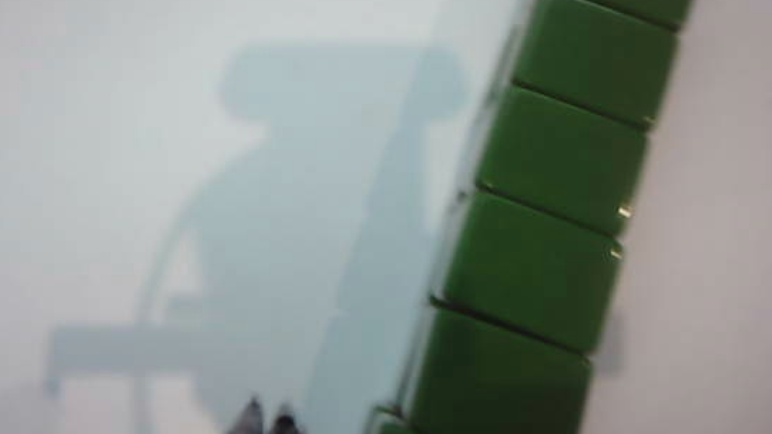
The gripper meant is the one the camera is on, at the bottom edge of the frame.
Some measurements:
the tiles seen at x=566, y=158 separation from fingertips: 127 millimetres.
